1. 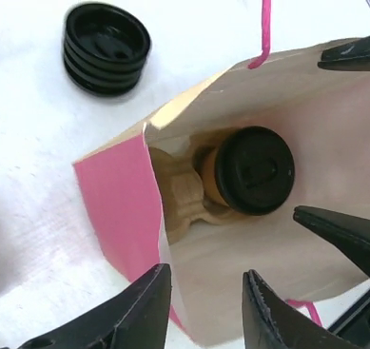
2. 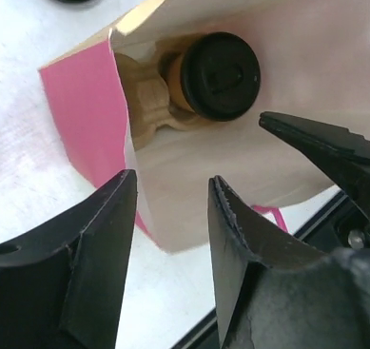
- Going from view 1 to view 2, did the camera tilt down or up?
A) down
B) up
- A) down
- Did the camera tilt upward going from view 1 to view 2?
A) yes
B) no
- B) no
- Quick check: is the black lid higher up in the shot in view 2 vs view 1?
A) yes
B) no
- A) yes
